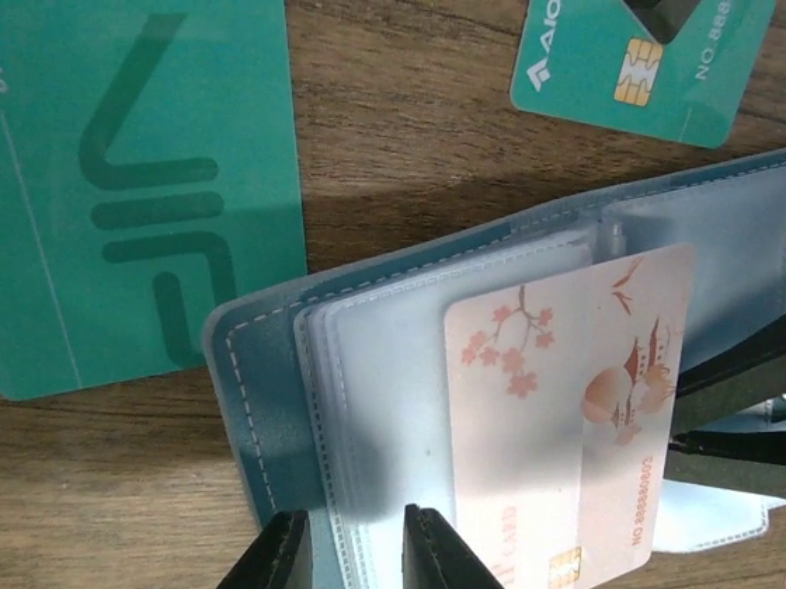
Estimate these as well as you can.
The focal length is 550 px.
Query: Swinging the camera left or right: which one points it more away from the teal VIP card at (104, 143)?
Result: Right.
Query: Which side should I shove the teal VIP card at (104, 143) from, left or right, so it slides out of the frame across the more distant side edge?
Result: Left.
